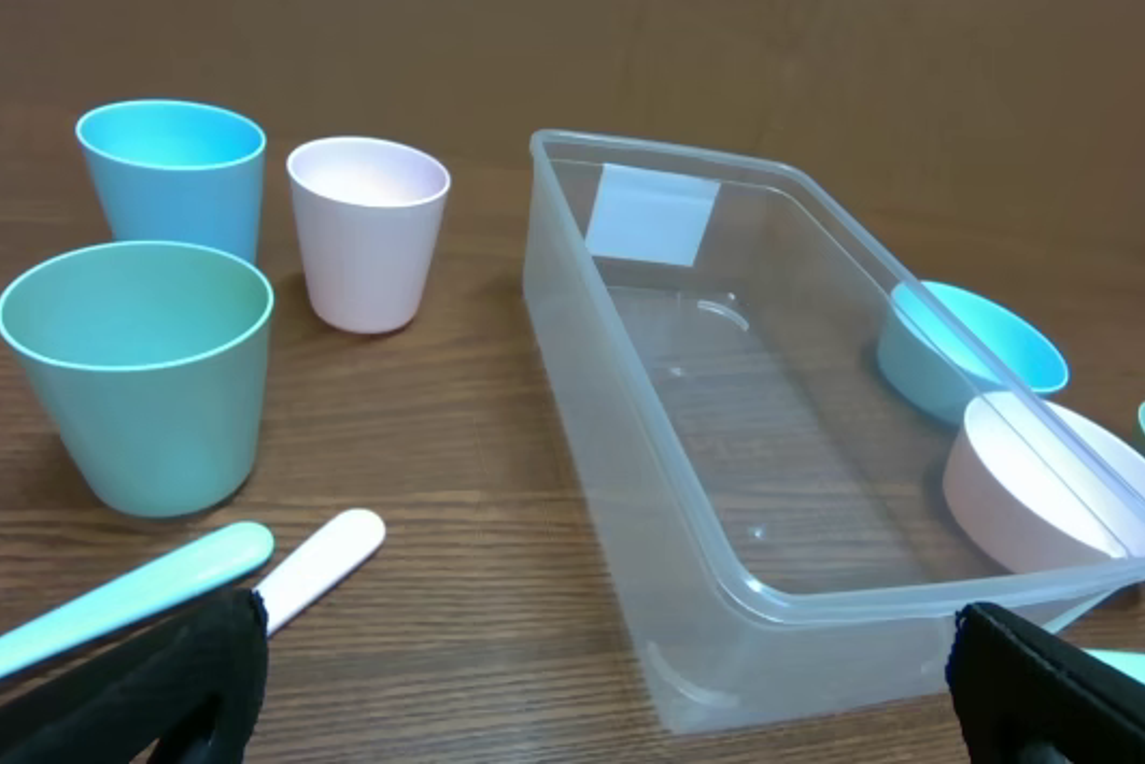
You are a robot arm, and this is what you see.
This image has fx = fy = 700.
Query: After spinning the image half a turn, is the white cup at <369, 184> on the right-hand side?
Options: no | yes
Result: yes
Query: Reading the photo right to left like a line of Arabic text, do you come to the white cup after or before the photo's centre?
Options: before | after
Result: after
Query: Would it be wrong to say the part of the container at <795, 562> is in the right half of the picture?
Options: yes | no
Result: no
